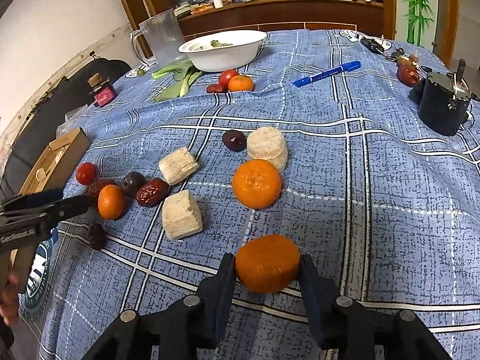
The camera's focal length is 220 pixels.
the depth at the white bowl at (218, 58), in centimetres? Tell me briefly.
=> The white bowl at (218, 58) is at a depth of 27.2 cm.
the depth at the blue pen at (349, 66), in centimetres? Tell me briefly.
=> The blue pen at (349, 66) is at a depth of 25.8 cm.
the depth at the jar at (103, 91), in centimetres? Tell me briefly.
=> The jar at (103, 91) is at a depth of 36.3 cm.
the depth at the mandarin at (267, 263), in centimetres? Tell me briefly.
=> The mandarin at (267, 263) is at a depth of 10.3 cm.
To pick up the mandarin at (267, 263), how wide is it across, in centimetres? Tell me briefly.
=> Edge to edge, the mandarin at (267, 263) spans 3.3 cm.
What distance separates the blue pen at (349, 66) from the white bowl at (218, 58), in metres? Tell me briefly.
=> The blue pen at (349, 66) and the white bowl at (218, 58) are 0.199 m apart.
